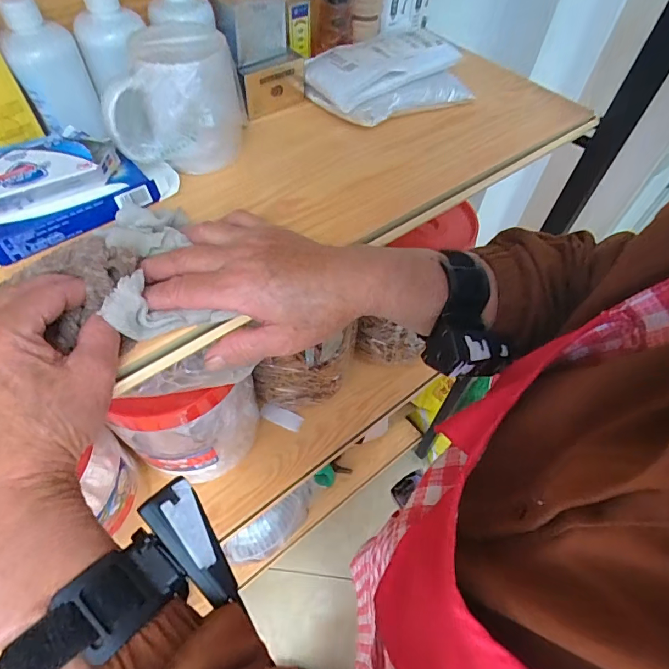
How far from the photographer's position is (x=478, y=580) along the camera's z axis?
0.685 feet

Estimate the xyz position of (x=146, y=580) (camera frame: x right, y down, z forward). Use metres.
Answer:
(-0.093, 0.122, 0.212)

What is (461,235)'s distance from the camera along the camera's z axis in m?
0.69

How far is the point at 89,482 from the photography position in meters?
0.59

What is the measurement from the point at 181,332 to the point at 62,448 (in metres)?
0.10

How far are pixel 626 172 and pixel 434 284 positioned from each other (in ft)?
2.83

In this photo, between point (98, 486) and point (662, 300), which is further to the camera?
point (98, 486)

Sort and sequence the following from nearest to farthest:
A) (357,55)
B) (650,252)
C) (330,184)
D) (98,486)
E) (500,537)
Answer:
(500,537), (650,252), (330,184), (357,55), (98,486)

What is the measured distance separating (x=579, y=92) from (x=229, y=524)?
1087 millimetres

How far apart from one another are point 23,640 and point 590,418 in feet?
0.90

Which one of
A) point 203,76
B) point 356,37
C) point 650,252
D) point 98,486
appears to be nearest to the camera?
point 650,252

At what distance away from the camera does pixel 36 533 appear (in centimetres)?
19.3

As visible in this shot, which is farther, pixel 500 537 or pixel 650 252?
pixel 650 252

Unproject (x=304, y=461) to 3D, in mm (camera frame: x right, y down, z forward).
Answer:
(-53, 226, 763)

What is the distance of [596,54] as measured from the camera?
84.6cm

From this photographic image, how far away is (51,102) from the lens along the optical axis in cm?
35.6

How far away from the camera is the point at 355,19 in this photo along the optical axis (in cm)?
49.5

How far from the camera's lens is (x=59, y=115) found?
36.3 cm

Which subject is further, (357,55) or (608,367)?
(357,55)

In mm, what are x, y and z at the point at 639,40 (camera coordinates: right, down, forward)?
(637, -613, 898)

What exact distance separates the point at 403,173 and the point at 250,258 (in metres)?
0.21

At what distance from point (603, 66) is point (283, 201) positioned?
88.7 centimetres

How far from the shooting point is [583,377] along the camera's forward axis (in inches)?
9.33
